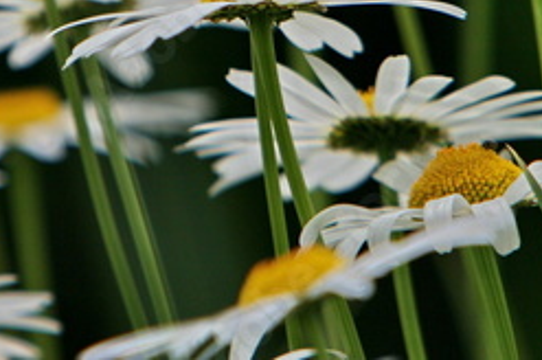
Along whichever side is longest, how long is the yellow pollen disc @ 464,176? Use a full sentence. At full length, the yellow pollen disc @ 464,176 measures close to 1.4 cm.
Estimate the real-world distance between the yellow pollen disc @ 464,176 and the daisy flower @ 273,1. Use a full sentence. Measured in 3D, the distance from the yellow pollen disc @ 464,176 to the daisy flower @ 273,1 is 3.2 cm.
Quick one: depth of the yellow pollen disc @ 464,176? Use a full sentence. From where the picture was taken, the yellow pollen disc @ 464,176 is about 26.3 cm away.
